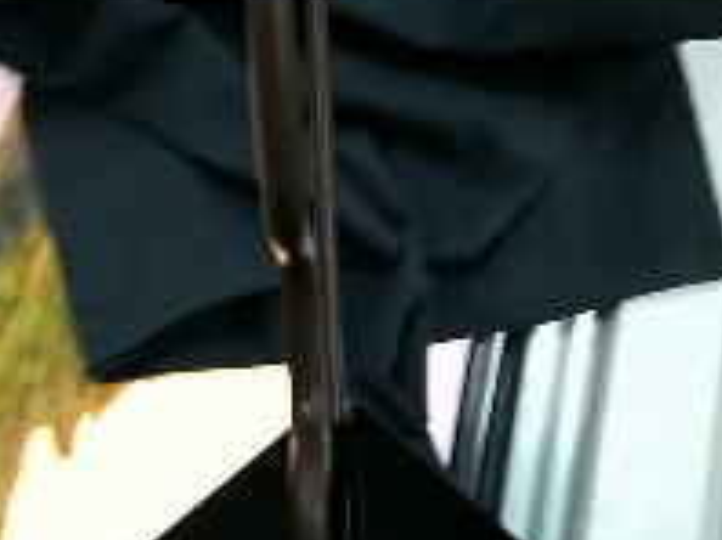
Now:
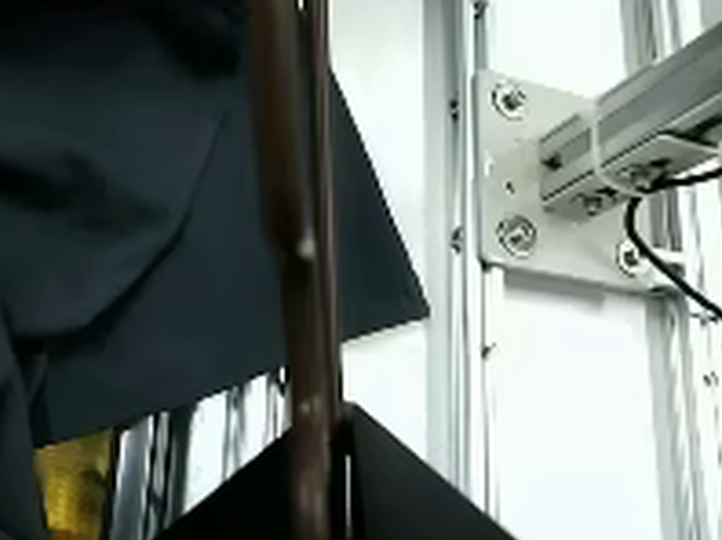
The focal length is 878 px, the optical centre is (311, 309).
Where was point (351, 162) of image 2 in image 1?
[687, 139]
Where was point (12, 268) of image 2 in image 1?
[423, 206]
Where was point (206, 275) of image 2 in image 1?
[561, 225]
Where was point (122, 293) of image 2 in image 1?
[499, 233]
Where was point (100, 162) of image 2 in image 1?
[492, 129]
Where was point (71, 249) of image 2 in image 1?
[465, 196]
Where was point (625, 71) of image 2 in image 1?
out of view
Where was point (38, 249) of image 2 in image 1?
[441, 194]
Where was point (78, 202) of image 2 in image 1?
[473, 159]
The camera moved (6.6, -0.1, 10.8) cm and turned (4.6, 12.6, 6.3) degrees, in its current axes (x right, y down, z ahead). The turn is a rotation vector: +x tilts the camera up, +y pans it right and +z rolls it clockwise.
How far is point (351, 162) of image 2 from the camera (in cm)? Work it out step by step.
Match in image 1: (687, 139)
Lens distortion: small
Corrected for the turn = (687, 139) rotated by (-4.6, -12.6, -6.3) degrees = (457, 193)
Shift in x = 457 − 351 = 106 px
Pixels from centre = 457 − 311 = 146 px
Depth = (focal length × move right − pixels from centre × move ahead) / shift = (878 × 6.6 − 146 × 10.8) / 106 = (5794.8 − 1576.8) / 106 = 4218 / 106 = 39.8 cm
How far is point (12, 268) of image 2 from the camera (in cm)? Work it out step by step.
Match in image 1: (423, 206)
Lens distortion: small
Corrected for the turn = (423, 206) rotated by (-4.6, -12.6, -6.3) degrees = (221, 276)
Shift in x = 221 − 12 = 209 px
Pixels from centre = 221 − 311 = -90 px
Depth = (focal length × move right − pixels from centre × move ahead) / shift = (878 × 6.6 − (-90) × 10.8) / 209 = (5794.8 − (-972)) / 209 = 6766.8 / 209 = 32.4 cm
